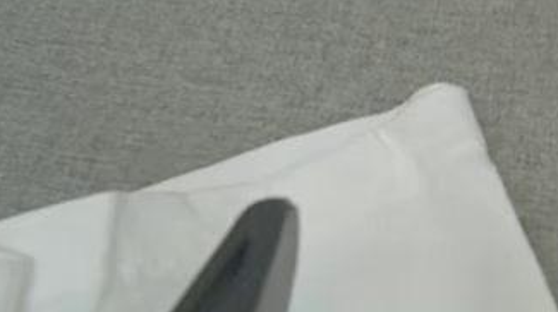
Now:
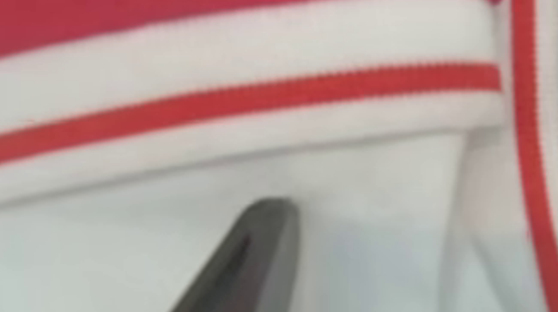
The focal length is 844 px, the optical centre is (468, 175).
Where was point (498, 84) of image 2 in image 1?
moved
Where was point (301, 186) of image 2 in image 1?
moved
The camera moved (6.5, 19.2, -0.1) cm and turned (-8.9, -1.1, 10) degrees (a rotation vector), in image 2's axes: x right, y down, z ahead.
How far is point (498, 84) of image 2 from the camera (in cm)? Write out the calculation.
In image 1: it moved, so can't triangulate
Depth by eye ~ 11.0 cm
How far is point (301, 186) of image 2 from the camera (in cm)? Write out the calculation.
In image 1: it moved, so can't triangulate
Depth by eye ~ 11.0 cm
